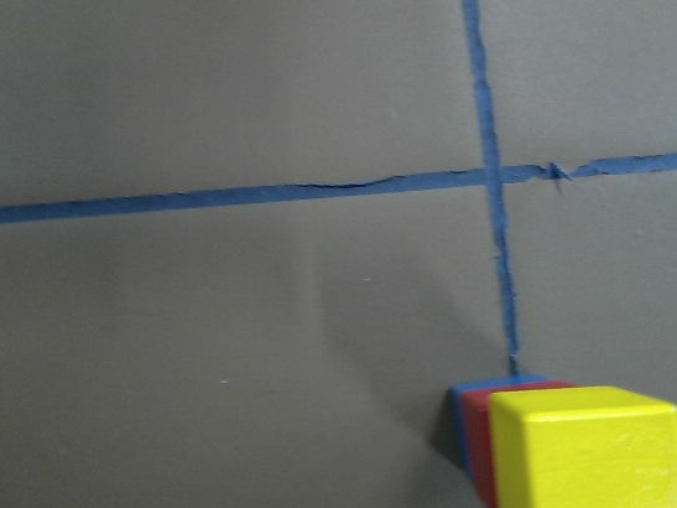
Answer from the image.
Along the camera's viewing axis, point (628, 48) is thirty-five centimetres out.
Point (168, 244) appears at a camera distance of thirty-four centimetres.
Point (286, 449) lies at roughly thirty-three centimetres from the camera.
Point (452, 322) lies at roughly thirty-three centimetres from the camera.
